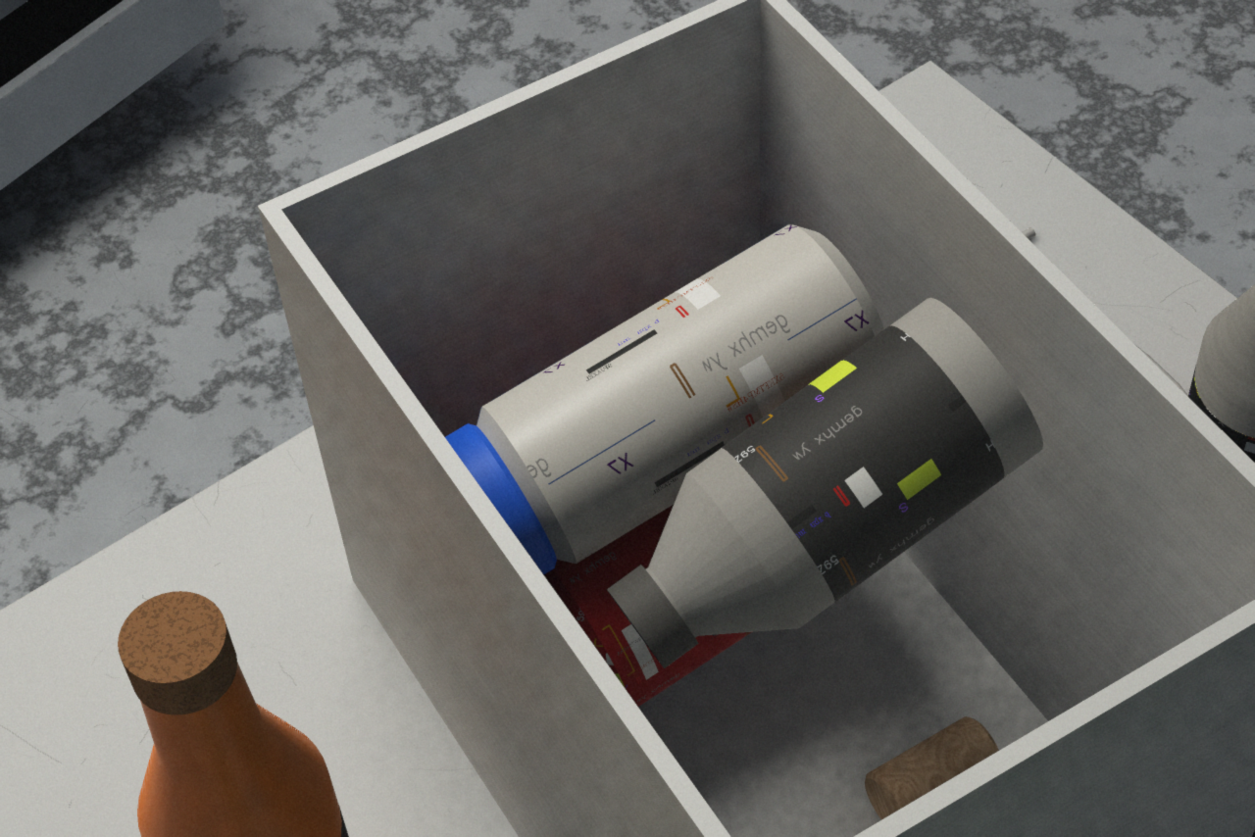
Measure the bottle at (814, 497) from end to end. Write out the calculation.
Actual size ~ 13.5 cm
Endpoints: (634, 629), (999, 364)
Size in pixels = sqrt((999 - 634)**2 + (629 - 364)**2) = 451 px
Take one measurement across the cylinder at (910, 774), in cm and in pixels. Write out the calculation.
Actual size ~ 5.0 cm
Endpoints: (869, 799), (987, 730)
Size in pixels = sqrt((987 - 869)**2 + (799 - 730)**2) = 137 px
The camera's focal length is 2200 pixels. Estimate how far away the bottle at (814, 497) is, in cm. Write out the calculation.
Distance from the camera = focal length * actual size / size in pixels = 2200 * 13.5 / 451 = 65.9 cm
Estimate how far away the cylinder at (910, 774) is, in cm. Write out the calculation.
Distance from the camera = focal length * actual size / size in pixels = 2200 * 5.0 / 137 = 80.3 cm
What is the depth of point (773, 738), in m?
0.840
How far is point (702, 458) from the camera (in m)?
0.729
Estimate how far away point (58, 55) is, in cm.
181.8
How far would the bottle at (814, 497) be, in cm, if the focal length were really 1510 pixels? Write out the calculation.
Distance from the camera = focal length * actual size / size in pixels = 1510 * 13.5 / 451 = 45.2 cm
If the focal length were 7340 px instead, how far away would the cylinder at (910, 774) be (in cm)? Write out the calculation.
Distance from the camera = focal length * actual size / size in pixels = 7340 * 5.0 / 137 = 267.9 cm
